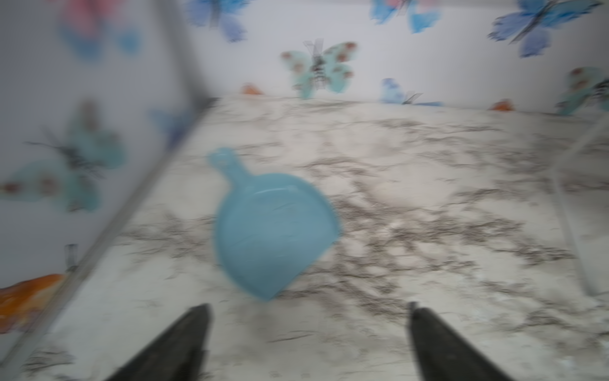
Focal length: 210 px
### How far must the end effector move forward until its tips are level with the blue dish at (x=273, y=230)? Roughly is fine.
15 centimeters forward.

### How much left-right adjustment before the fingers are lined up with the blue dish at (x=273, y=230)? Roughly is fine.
Estimate: 4 centimeters left.

